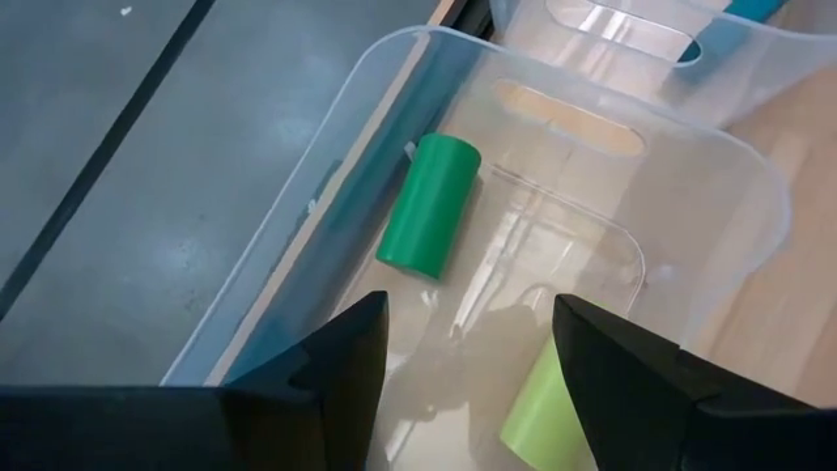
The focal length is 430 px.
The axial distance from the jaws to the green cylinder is 8.4 centimeters.
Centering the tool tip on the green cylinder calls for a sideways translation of 0.7 centimeters to the left.
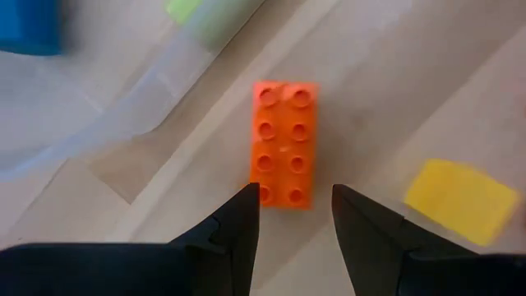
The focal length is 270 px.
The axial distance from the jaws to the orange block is 2.8 centimeters.
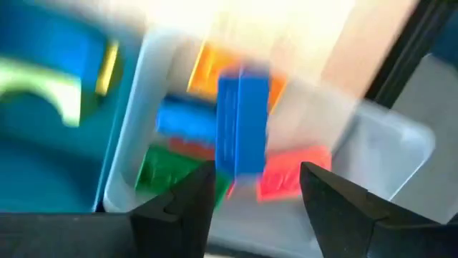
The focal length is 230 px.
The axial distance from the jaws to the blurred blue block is 2.4 centimeters.
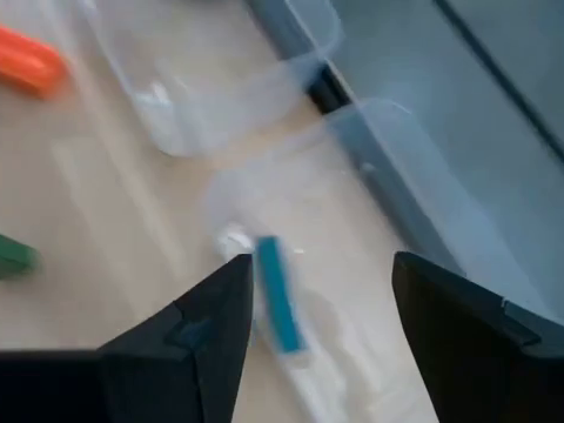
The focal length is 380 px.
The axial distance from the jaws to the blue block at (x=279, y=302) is 10.6 centimeters.
